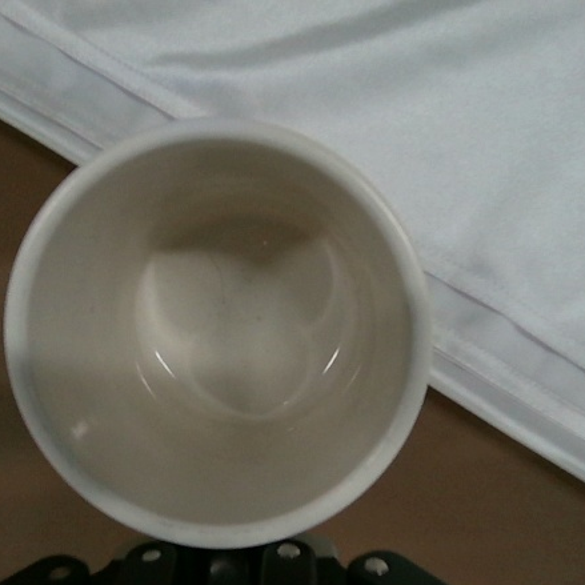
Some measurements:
**Question:** How wide is the white mug at pixel [217, 335] where the fingers would close on it?
a: 9.3 cm
b: 18.2 cm
**Answer:** a: 9.3 cm

